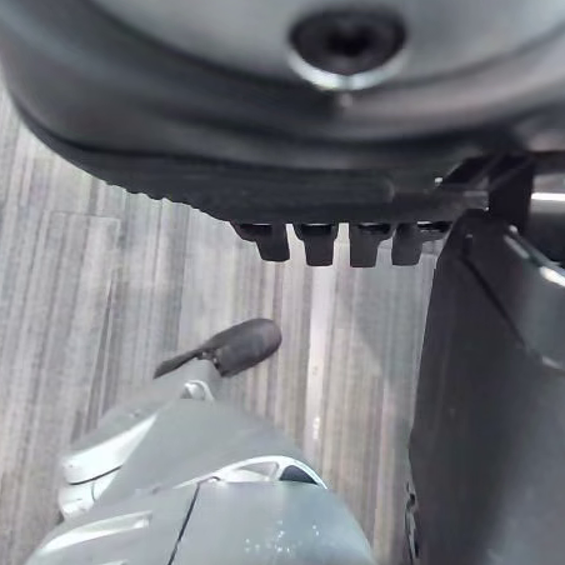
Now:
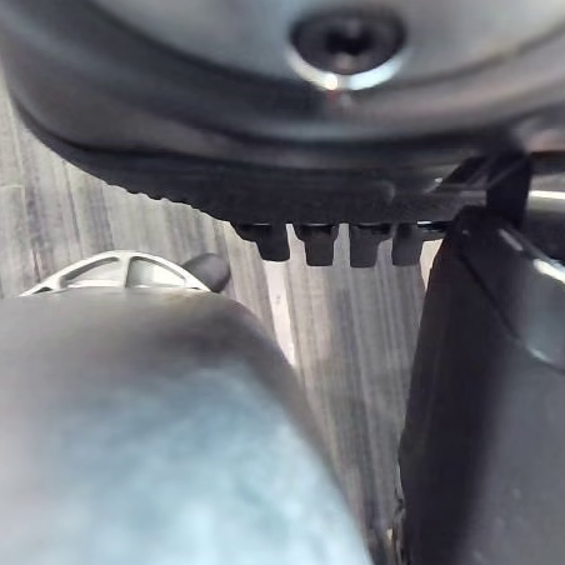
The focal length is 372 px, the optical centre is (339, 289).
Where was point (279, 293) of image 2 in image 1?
[318, 364]
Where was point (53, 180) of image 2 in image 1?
[148, 223]
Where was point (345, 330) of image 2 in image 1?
[370, 413]
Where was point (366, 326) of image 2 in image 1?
[391, 414]
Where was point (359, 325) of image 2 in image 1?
[384, 411]
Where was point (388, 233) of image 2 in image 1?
on the gripper
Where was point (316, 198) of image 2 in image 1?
on the gripper
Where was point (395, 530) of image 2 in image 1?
on the gripper
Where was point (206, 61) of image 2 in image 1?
on the gripper
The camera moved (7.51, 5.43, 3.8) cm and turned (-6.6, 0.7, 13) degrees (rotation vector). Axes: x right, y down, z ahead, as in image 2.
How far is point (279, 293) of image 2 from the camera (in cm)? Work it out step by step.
Match in image 1: (318, 364)
Lens distortion: small
With the camera's turn undone = (318, 364) rotated by (6.6, -0.7, -13) degrees = (326, 324)
Disparity in x = 326 - 279 = 47 px
Pixels from centre = 326 - 339 = -13 px
Depth = (focal length × move right - pixels from centre × move ahead) / disparity = (372 × 7.51 - (-13) × 3.8) / 47 = (2793.72 - (-49.4)) / 47 = 2843.12 / 47 = 60.5 cm
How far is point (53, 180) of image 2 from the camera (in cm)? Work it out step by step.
Match in image 1: (148, 223)
Lens distortion: small
With the camera's turn undone = (148, 223) rotated by (6.6, -0.7, -13) degrees = (123, 225)
Disparity in x = 123 - 53 = 70 px
Pixels from centre = 123 - 339 = -216 px
Depth = (focal length × move right - pixels from centre × move ahead) / disparity = (372 × 7.51 - (-216) × 3.8) / 70 = (2793.72 - (-820.8)) / 70 = 3614.52 / 70 = 51.6 cm
